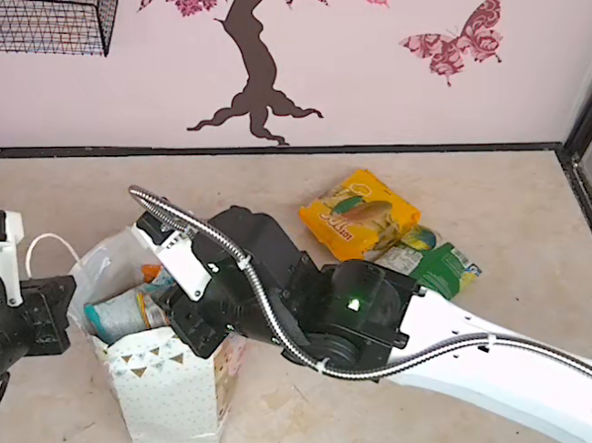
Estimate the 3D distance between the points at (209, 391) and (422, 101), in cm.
71.0
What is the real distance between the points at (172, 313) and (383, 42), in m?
0.715
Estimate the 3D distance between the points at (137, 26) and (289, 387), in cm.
61.7
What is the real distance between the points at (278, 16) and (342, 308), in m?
0.708
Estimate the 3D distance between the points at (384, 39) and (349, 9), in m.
0.089
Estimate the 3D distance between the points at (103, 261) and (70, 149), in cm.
53.1
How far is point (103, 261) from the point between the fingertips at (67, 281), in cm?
9.3
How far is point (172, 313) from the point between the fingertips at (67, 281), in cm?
17.3
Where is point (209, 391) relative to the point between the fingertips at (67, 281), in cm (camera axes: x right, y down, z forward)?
15.0, 13.3, 5.2
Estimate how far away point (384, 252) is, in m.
1.060
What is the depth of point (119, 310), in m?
0.792
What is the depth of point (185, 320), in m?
0.603
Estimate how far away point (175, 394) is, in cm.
74.9
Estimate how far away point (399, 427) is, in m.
0.908
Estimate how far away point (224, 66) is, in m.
1.146
